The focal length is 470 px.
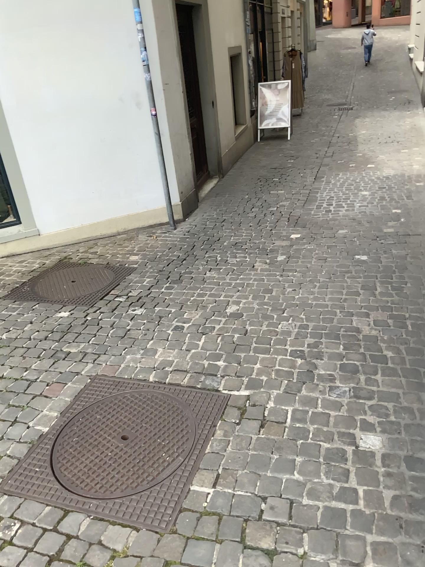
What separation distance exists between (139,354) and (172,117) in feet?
10.0

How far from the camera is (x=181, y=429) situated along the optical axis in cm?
219

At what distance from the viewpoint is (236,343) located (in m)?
2.82

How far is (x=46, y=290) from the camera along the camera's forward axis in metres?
3.82

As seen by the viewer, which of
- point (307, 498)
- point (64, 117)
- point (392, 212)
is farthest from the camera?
point (392, 212)

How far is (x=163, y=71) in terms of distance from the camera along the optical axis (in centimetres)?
476

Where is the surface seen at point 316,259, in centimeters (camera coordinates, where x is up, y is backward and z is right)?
(15, -394, 88)

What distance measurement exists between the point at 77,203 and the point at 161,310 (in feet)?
6.63

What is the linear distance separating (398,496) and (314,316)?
1416 millimetres

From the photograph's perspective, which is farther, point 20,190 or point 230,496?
point 20,190

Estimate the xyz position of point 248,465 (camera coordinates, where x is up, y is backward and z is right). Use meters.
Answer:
(-0.77, -1.93, 0.15)

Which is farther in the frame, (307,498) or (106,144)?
(106,144)

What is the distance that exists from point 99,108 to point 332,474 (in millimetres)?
3908

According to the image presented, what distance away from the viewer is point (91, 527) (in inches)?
69.3

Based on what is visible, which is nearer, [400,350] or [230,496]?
[230,496]

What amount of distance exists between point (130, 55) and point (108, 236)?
5.83 ft

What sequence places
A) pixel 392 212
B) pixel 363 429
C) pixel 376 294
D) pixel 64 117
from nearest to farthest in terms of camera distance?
pixel 363 429
pixel 376 294
pixel 64 117
pixel 392 212

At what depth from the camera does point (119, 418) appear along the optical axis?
7.54ft

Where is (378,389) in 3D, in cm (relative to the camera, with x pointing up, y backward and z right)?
(-55, -230, 82)

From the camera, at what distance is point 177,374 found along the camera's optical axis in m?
2.58

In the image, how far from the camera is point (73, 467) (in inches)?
80.2

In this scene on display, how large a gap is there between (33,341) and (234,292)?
143cm

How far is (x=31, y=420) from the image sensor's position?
235 cm
